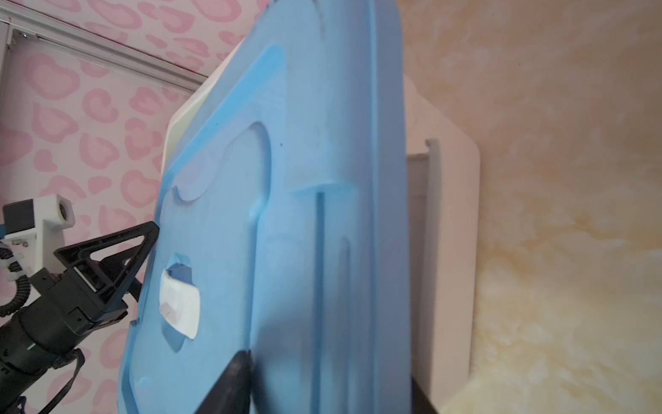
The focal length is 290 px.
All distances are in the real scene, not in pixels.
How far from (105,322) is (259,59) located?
0.290 m

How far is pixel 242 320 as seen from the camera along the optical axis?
0.356 feet

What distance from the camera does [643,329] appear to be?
15.6 centimetres

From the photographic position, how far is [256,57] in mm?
110

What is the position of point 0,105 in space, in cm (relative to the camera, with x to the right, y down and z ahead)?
(-53.1, -15.2, 42.5)

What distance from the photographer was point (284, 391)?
7.2 cm

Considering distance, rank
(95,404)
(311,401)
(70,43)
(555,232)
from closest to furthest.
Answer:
(311,401)
(555,232)
(70,43)
(95,404)

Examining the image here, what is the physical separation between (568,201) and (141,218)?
2.153 ft

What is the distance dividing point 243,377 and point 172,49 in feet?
1.978

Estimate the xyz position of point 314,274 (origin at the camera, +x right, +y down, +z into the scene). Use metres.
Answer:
(-0.004, 0.015, 0.068)

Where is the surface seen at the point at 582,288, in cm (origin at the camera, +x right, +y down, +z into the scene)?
(14.7, 4.5, 17.7)

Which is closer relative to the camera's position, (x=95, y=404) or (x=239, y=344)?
(x=239, y=344)

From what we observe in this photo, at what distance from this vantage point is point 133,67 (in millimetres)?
526

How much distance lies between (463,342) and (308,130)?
197 millimetres

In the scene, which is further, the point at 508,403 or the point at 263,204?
the point at 508,403

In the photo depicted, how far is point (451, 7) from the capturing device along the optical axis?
0.853 ft

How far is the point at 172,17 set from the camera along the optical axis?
0.430m

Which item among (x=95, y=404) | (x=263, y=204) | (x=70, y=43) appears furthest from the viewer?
(x=95, y=404)

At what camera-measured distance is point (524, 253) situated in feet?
0.660

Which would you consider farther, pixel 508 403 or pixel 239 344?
pixel 508 403

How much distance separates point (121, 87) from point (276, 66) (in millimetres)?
603

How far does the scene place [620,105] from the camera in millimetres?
172

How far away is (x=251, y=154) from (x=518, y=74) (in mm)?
205
